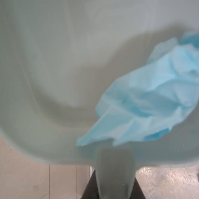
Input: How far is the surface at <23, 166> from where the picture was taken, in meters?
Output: 0.285 meters
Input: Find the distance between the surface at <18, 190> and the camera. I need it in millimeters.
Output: 274 millimeters
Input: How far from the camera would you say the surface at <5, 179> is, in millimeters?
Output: 255 millimeters
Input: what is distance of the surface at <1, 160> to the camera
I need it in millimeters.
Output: 252 millimeters
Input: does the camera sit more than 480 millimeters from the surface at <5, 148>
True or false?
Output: False
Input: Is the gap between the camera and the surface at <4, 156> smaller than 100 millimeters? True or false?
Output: False
